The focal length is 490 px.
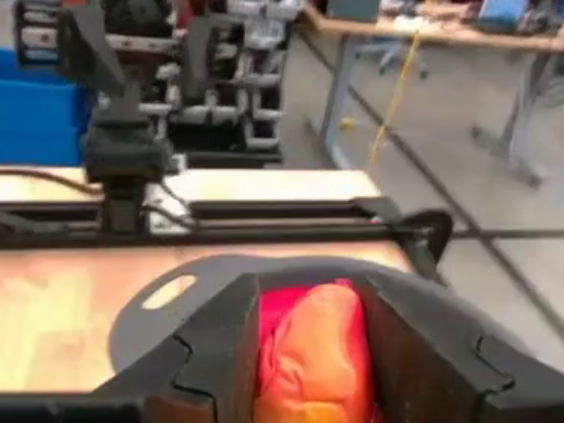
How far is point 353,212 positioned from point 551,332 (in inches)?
60.07

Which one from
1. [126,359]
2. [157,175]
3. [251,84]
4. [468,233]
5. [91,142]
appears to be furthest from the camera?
[468,233]

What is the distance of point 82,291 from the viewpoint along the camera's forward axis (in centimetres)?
52.1

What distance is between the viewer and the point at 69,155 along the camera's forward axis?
2092 millimetres

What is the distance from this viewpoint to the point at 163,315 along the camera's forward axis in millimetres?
233

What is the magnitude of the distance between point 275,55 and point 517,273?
1393 millimetres

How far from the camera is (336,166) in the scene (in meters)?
2.631

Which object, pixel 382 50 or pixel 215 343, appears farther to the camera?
pixel 382 50

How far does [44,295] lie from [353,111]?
302.1 cm

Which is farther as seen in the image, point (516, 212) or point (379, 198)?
point (516, 212)

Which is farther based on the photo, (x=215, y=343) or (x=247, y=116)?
(x=247, y=116)

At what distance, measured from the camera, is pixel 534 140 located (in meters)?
3.362

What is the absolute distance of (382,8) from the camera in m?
2.204

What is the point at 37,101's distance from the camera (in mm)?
1979

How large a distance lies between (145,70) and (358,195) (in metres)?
0.433

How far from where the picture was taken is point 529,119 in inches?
112.09

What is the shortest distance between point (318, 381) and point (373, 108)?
3.485 meters

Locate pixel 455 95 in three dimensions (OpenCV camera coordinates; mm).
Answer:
(1352, -914, 3893)

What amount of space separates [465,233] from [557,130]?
1.830 metres

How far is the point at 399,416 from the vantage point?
8.4cm

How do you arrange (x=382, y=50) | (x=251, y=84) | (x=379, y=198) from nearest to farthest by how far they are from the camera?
(x=379, y=198) → (x=251, y=84) → (x=382, y=50)

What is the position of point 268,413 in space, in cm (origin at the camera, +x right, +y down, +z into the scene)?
(-0.3, 3.7, 9.0)

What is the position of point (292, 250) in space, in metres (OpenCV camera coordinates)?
(0.012, 0.049, 0.630)
